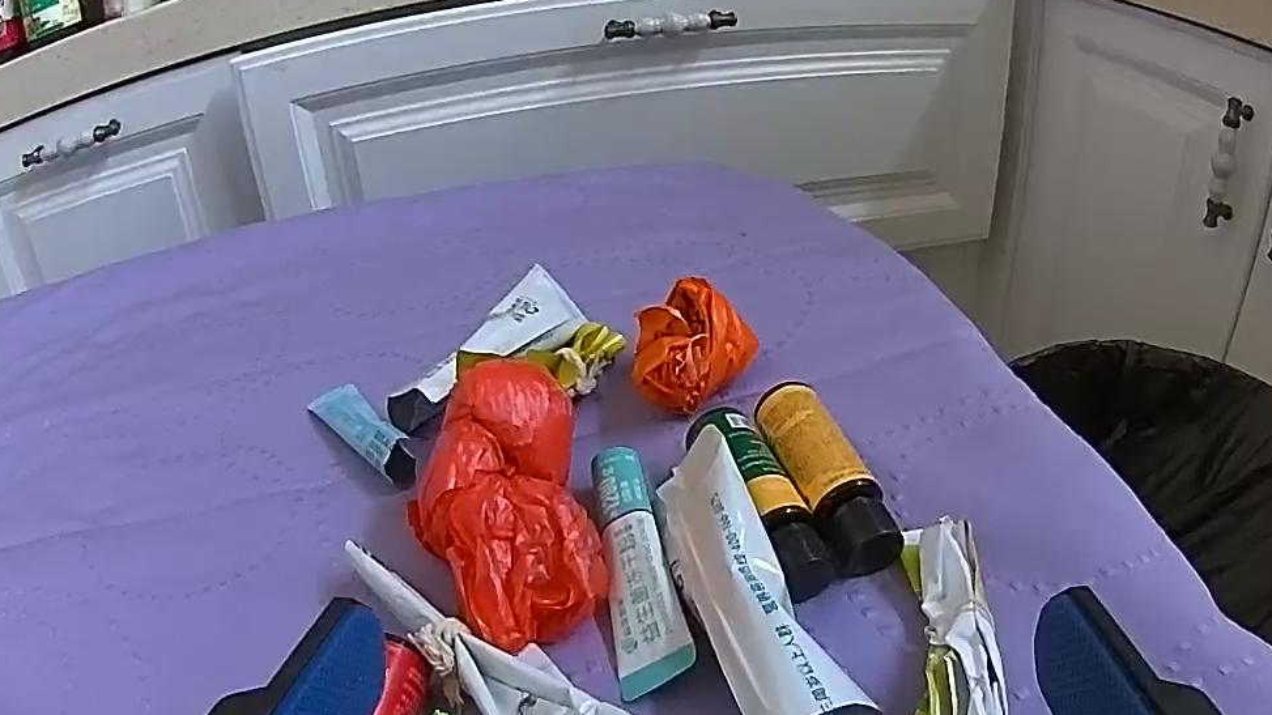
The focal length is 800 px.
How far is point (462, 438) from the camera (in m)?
0.223
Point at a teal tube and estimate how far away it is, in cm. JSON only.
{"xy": [645, 578], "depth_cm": 21.8}
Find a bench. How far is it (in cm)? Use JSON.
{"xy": [43, 526], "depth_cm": 24.5}
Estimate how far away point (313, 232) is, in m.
0.452
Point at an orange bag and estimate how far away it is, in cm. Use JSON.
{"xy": [693, 343], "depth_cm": 28.6}
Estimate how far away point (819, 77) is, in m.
0.743
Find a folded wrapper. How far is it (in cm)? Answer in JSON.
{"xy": [958, 663], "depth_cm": 18.1}
